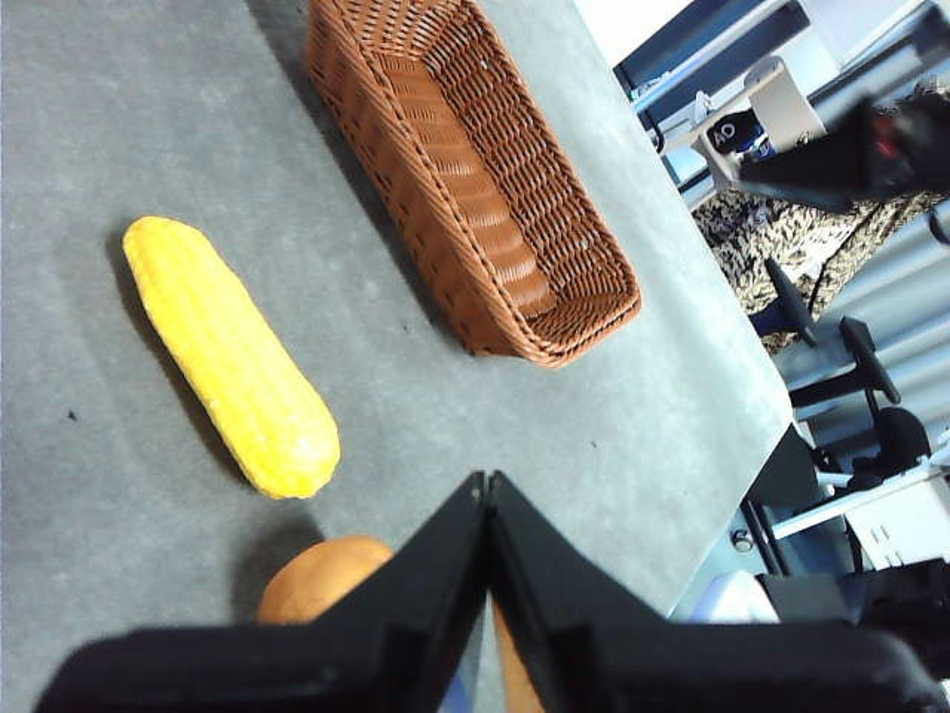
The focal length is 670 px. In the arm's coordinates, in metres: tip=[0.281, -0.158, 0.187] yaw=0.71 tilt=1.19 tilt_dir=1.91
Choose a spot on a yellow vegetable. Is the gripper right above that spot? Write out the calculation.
Yellow vegetable: at (230, 358)
Where the gripper would land: (148, 674)
Error right in the image ≈ -0.017 m, ignoring height (the point only appears right of the landing spot because of the viewpoint)
Error up in the image ≈ 0.107 m
Image right, in the arm's axes = (cos(yaw), sin(yaw)) = (cos(0.71), sin(0.71)) = (0.758, 0.652)
Image up, in the arm's axes = (-sin(yaw), cos(yaw)) = (-0.652, 0.758)
Move = error right · image right + error up · image up = -0.017 · (0.758, 0.652) + 0.107 · (-0.652, 0.758) = (-0.083, 0.070) m
New position = tip + move = (0.281, -0.158) + (-0.083, 0.070) = (0.198, -0.088) m
Distance to move = √((-0.083)² + 0.070²) = 0.109 m
Lined up (within 0.02 m)? 0.109 ≥ 0.02, so no
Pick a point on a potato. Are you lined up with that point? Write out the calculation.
Potato: at (319, 581)
Where the gripper would land: (148, 674)
Error right in the image ≈ 0.034 m
Error up in the image ≈ 0.027 m
Image right, in the arm's axes = (cos(yaw), sin(yaw)) = (cos(0.71), sin(0.71)) = (0.758, 0.652)
Image up, in the arm's axes = (-sin(yaw), cos(yaw)) = (-0.652, 0.758)
Move = error right · image right + error up · image up = 0.034 · (0.758, 0.652) + 0.027 · (-0.652, 0.758) = (0.008, 0.043) m
New position = tip + move = (0.281, -0.158) + (0.008, 0.043) = (0.289, -0.115) m
Distance to move = √(0.008² + 0.043²) = 0.044 m
Lined up (within 0.02 m)? 0.044 ≥ 0.02, so no
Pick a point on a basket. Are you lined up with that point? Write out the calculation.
Basket: at (475, 178)
Where the gripper would land: (148, 674)
Error right in the image ≈ 0.128 m
Error up in the image ≈ 0.377 m
Image right, in the arm's axes = (cos(yaw), sin(yaw)) = (cos(0.71), sin(0.71)) = (0.758, 0.652)
Image up, in the arm's axes = (-sin(yaw), cos(yaw)) = (-0.652, 0.758)
Move = error right · image right + error up · image up = 0.128 · (0.758, 0.652) + 0.377 · (-0.652, 0.758) = (-0.149, 0.369) m
New position = tip + move = (0.281, -0.158) + (-0.149, 0.369) = (0.132, 0.211) m
Distance to move = √((-0.149)² + 0.369²) = 0.398 m
Lined up (within 0.02 m)? 0.398 ≥ 0.02, so no
